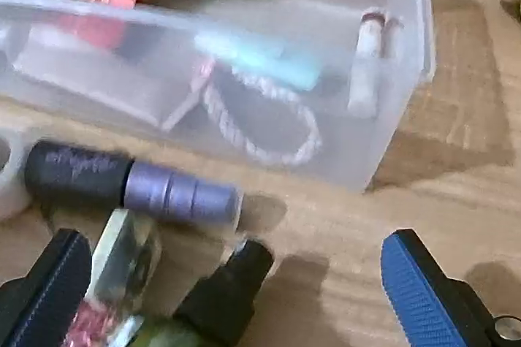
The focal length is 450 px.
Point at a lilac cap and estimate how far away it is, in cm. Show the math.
Pixel: (132, 185)
Opposite edges: (126, 183), (240, 214)
Span in pixels = √((240 − 126)² + (214 − 183)²) = 118 px
Real span ≈ 4.6 cm
Distance = focal length × real span ÷ span in pixels = 450 × 4.6 ÷ 118 = 17.5 cm
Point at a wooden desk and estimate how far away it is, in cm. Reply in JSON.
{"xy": [497, 221], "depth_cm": 18.0}
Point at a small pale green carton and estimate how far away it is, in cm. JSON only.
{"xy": [125, 250], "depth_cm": 15.0}
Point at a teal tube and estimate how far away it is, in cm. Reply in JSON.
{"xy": [264, 60], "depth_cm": 15.7}
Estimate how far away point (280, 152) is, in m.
0.192
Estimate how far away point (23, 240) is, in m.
0.175
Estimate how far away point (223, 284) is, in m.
0.137
